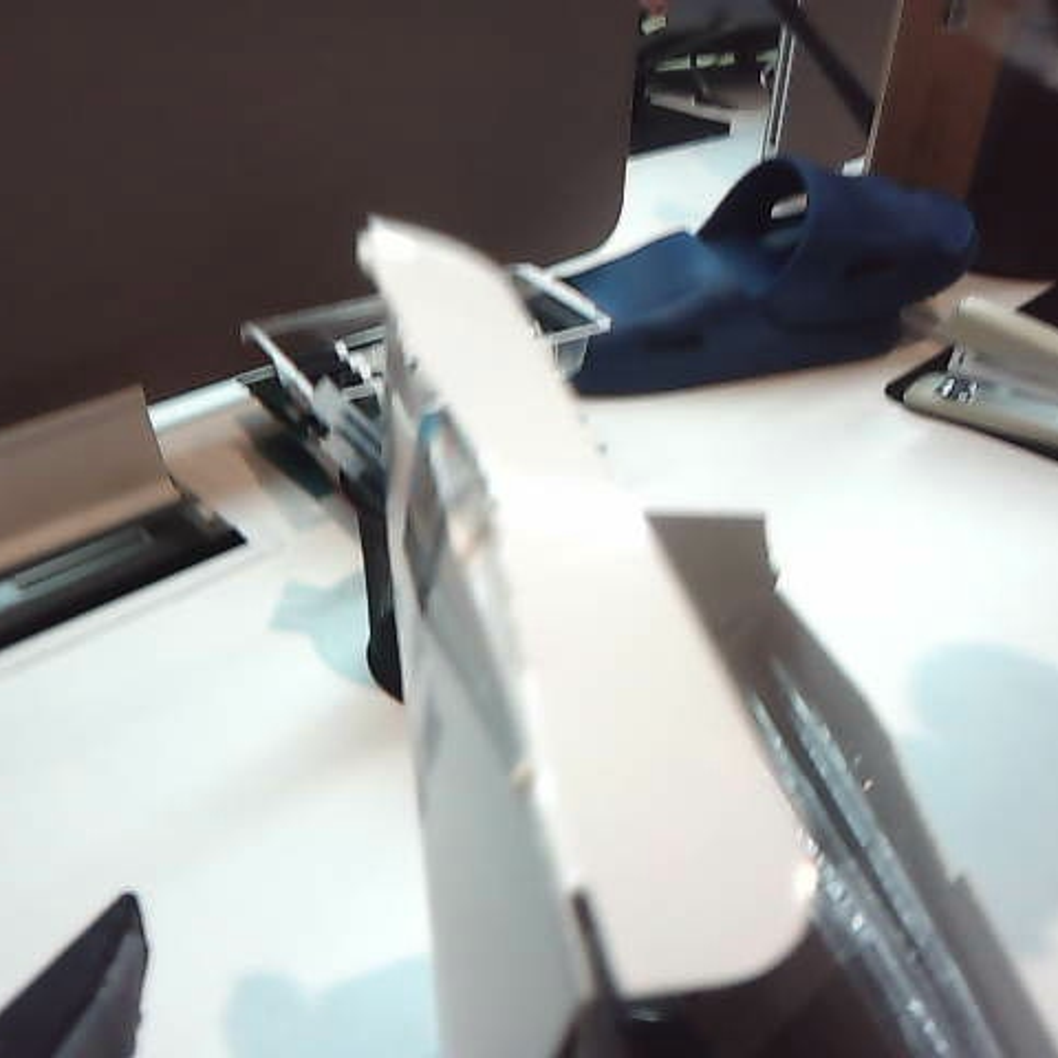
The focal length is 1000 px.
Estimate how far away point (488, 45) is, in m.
0.629
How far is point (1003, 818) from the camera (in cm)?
36.6
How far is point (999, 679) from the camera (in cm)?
42.3
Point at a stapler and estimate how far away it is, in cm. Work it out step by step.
Position in the image: (1023, 380)
Edges: (1012, 439), (1048, 324)
Span in the image = sqrt((1048 - 1012)^2 + (439 - 324)^2) = 121 px
Physical span ≈ 6.6 cm
Depth = focal length * physical span / span in the image = 1000 * 6.6 / 121 = 54.5 cm
